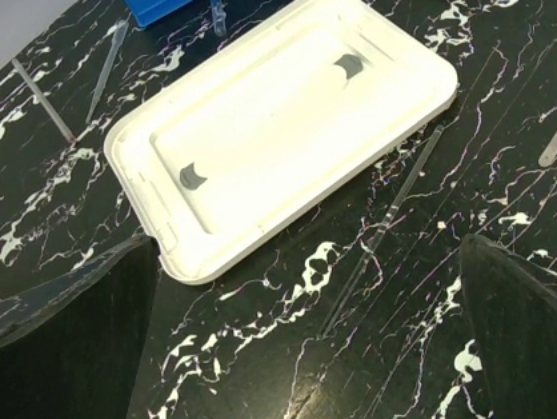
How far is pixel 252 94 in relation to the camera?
513mm

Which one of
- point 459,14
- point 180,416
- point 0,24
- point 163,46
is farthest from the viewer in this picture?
point 0,24

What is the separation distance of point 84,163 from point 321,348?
0.323m

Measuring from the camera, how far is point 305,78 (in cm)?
50.1

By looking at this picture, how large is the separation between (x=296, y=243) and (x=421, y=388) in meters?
0.144

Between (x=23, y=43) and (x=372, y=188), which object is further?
(x=23, y=43)

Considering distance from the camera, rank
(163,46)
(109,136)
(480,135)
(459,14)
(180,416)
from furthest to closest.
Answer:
(163,46)
(109,136)
(459,14)
(480,135)
(180,416)

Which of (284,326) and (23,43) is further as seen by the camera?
(23,43)

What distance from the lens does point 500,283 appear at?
0.115 meters

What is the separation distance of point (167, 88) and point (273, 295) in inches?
10.02

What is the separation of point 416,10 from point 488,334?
1.495 ft

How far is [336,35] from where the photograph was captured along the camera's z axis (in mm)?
514

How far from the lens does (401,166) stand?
0.421 meters

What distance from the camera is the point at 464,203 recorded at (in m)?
0.387

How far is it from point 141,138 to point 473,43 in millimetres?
330

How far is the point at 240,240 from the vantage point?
426mm

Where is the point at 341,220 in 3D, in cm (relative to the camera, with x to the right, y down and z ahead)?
(5.1, 0.9, 41.5)

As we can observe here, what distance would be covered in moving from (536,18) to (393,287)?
0.945ft

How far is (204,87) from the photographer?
53.4 centimetres

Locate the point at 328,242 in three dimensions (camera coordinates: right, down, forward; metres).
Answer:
(0.040, 0.025, 0.410)

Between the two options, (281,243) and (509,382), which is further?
(281,243)

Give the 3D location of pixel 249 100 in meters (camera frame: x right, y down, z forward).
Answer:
(-0.028, -0.106, 0.510)

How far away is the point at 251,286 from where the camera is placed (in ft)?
1.353
